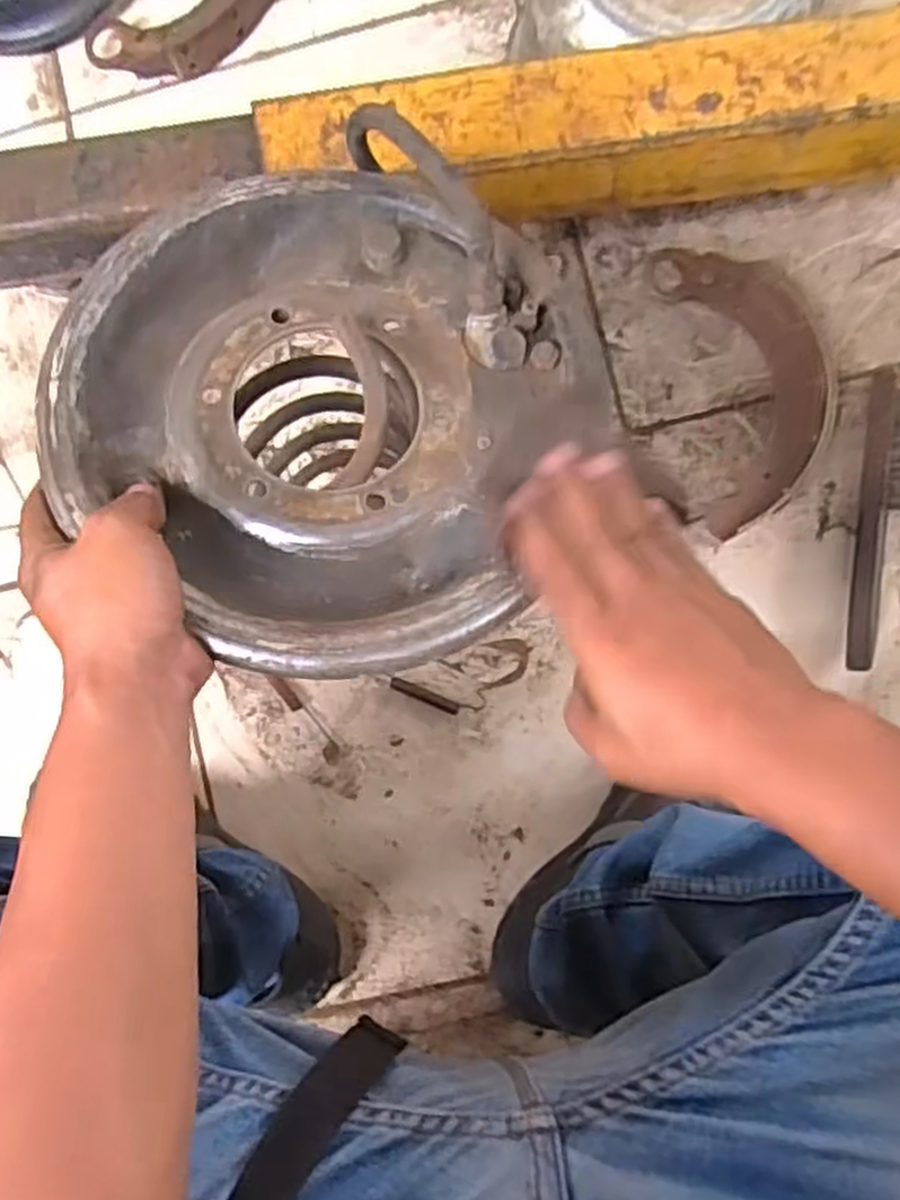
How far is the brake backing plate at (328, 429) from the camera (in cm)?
41.4
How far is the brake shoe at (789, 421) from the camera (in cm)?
67.8
